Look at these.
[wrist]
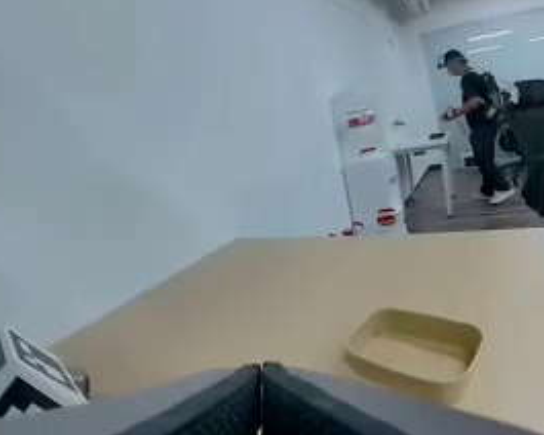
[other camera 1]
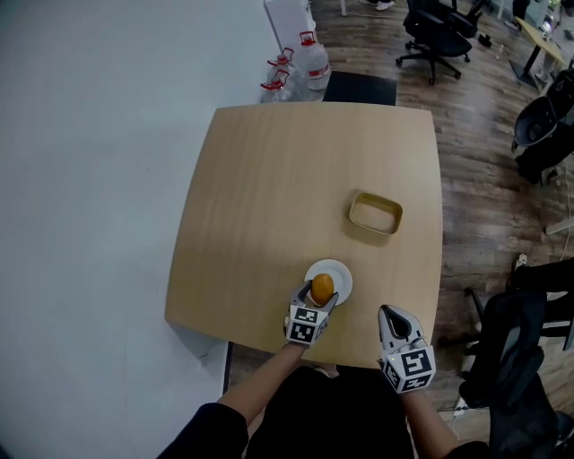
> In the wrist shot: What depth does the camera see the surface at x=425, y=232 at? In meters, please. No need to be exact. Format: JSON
{"result_m": 2.5}
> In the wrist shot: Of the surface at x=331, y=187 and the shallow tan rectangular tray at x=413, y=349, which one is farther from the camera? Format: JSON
{"result": "surface at x=331, y=187"}
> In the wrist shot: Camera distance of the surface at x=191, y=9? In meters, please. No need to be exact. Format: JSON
{"result_m": 1.0}
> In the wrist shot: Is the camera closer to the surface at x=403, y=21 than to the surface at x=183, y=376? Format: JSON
{"result": false}
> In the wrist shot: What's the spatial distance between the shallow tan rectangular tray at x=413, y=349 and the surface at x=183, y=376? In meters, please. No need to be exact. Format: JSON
{"result_m": 0.4}
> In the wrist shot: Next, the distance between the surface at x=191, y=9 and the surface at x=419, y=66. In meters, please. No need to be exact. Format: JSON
{"result_m": 4.3}
